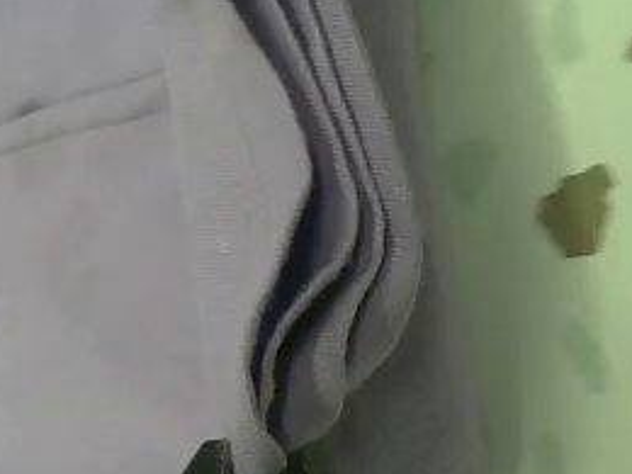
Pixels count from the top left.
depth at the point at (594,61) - 19.7 centimetres
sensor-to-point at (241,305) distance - 14.0 centimetres
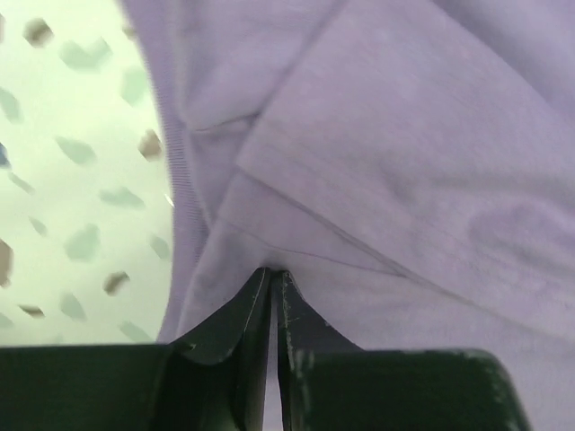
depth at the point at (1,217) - 15.2 centimetres
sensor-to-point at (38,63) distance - 13.5 centimetres
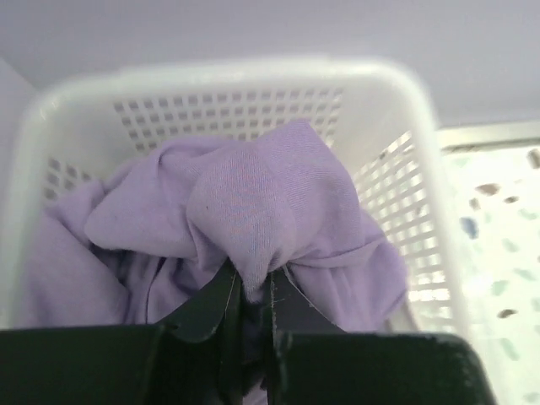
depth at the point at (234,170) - 12.0 centimetres
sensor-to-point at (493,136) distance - 32.4 centimetres
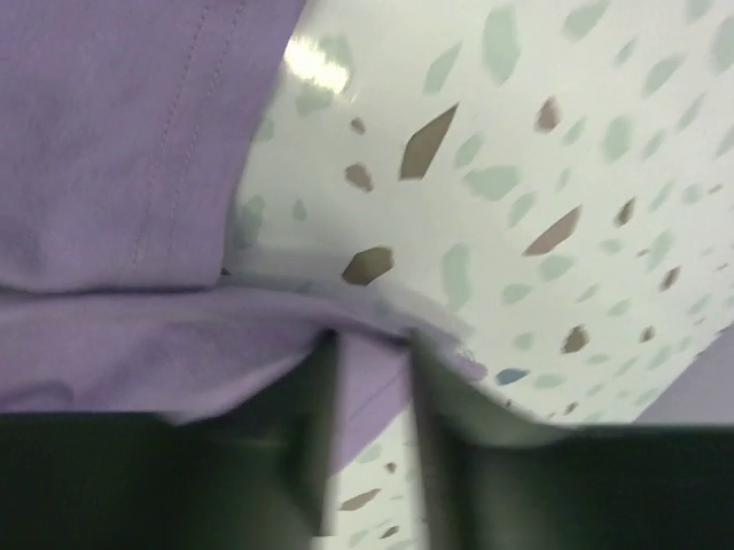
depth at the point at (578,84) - 14.9 centimetres
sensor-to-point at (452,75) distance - 13.2 centimetres
